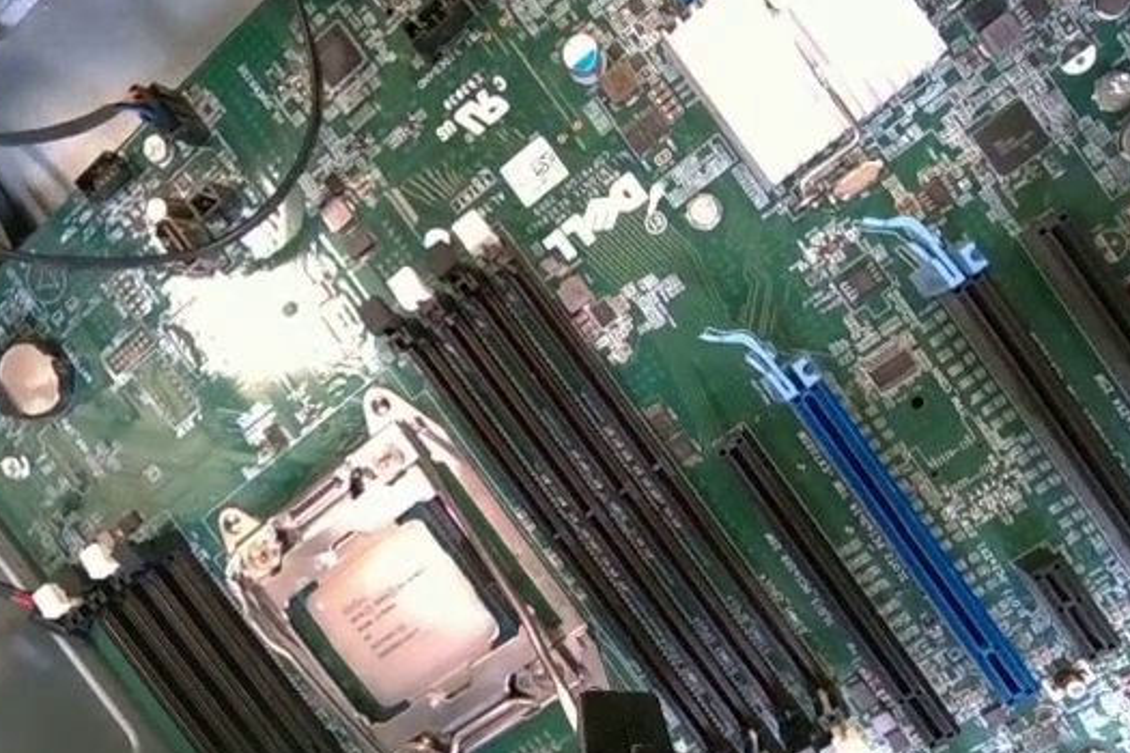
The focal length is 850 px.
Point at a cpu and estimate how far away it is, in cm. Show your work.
Position in the image: (390, 614)
Edge pixels: (343, 554), (459, 681)
Size in the image = √((459 − 343)² + (681 − 554)²) = 172 px
Real size ≈ 4.5 cm
Distance = focal length × real size ÷ size in the image = 850 × 4.5 ÷ 172 = 22.2 cm
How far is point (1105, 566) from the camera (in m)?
0.196
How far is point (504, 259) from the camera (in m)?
0.194
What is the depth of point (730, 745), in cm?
21.7
